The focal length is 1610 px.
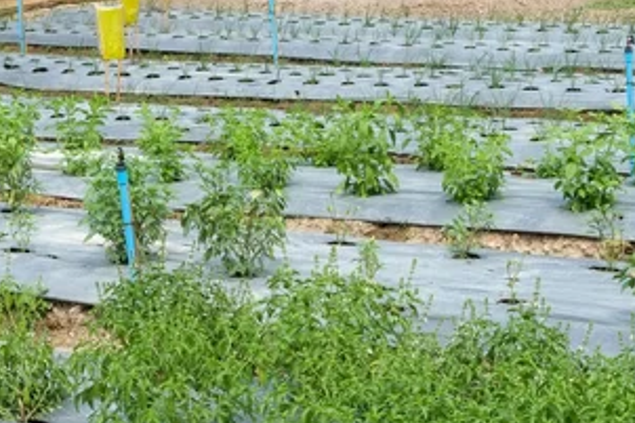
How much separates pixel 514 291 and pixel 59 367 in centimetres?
202

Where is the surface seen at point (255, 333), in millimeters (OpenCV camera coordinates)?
(-210, 414, 5467)

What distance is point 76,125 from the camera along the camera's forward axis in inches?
404

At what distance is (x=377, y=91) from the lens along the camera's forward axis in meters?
11.9

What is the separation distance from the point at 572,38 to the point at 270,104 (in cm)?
317

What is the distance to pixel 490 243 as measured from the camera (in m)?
7.85

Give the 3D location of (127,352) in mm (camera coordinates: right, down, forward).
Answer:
(-614, 454, 5181)

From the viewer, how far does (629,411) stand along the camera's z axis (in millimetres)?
4411

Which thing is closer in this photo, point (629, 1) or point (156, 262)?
point (156, 262)

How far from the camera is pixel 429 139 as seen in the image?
29.5ft

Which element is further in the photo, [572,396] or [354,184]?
[354,184]

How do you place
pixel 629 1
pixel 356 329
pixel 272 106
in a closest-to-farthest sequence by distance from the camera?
pixel 356 329 < pixel 272 106 < pixel 629 1

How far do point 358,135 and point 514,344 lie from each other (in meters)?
3.30

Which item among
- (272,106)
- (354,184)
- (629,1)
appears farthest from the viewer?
(629,1)

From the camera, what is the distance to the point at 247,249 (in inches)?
277

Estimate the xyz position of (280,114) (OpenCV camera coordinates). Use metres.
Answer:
(-0.26, -0.68, 11.39)

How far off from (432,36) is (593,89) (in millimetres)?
3307

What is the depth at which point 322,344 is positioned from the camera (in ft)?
17.1

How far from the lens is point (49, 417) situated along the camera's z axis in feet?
17.8

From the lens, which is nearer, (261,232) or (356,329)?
(356,329)

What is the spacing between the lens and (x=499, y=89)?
11.6m

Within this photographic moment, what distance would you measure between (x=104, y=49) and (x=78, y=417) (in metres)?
5.13

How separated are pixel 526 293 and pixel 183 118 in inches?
185
